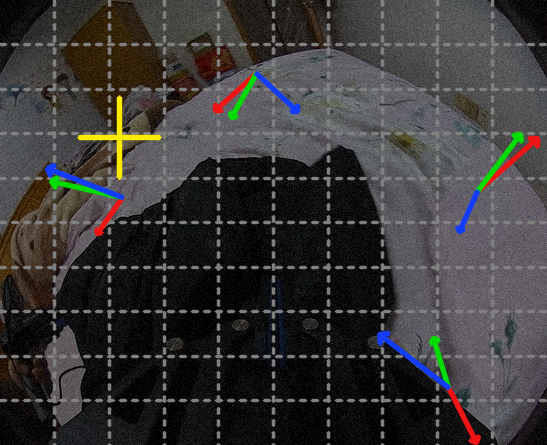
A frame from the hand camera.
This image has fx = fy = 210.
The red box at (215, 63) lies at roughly 1709 millimetres from the camera.
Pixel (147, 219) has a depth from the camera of 252 millimetres.
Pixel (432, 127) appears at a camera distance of 197 millimetres.
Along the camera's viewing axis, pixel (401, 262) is 176 millimetres out.
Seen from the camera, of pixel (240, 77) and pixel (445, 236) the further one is pixel (240, 77).
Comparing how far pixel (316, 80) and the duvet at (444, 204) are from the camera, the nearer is the duvet at (444, 204).
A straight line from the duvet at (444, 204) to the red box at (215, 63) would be 2495 millimetres long.
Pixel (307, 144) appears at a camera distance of 305 millimetres.
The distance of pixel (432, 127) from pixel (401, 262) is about 192 millimetres.
